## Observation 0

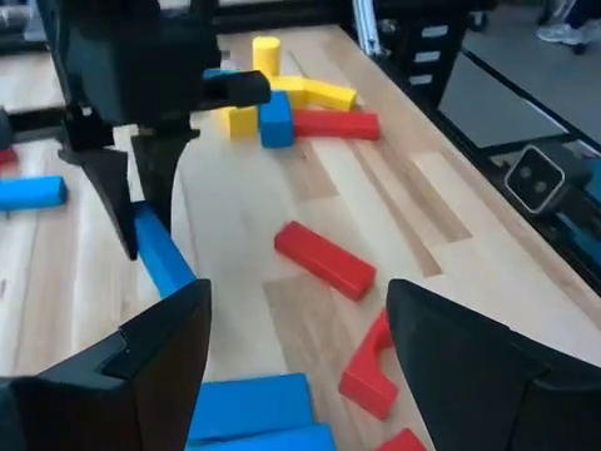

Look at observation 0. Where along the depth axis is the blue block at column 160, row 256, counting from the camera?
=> Roughly 0.22 m
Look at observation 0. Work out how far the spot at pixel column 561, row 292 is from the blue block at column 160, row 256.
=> Roughly 0.28 m
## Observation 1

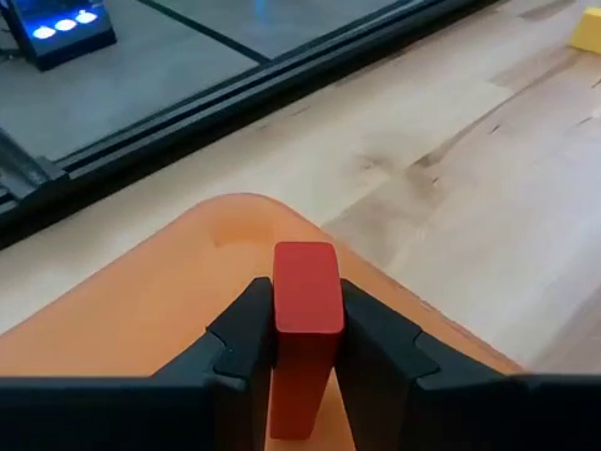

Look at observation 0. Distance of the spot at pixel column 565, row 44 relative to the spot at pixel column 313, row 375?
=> Roughly 3.08 m
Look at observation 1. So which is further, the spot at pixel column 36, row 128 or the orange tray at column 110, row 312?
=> The spot at pixel column 36, row 128
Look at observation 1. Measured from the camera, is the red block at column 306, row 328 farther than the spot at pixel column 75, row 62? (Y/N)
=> N
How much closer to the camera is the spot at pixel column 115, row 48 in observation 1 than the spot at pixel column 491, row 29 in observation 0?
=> 0.52 m
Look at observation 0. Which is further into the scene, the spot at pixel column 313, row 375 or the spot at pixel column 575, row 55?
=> The spot at pixel column 575, row 55
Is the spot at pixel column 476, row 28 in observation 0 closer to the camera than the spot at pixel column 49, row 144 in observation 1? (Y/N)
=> N
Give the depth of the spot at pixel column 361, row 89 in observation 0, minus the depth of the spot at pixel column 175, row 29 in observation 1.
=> -1.89 m
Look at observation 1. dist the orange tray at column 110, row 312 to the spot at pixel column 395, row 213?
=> Roughly 0.15 m
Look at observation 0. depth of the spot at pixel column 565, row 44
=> Roughly 2.61 m
